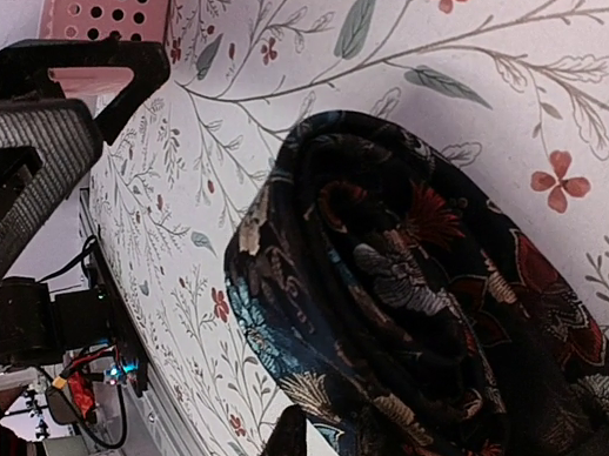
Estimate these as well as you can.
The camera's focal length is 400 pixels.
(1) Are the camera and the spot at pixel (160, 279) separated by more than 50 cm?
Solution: Nope.
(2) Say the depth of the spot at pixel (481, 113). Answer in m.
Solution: 0.096 m.
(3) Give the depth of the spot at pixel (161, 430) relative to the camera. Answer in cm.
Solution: 34.1 cm.
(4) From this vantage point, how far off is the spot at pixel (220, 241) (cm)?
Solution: 20.7 cm.
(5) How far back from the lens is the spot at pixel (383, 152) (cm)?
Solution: 9.7 cm.
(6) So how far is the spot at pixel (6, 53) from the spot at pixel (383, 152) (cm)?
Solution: 15.7 cm.
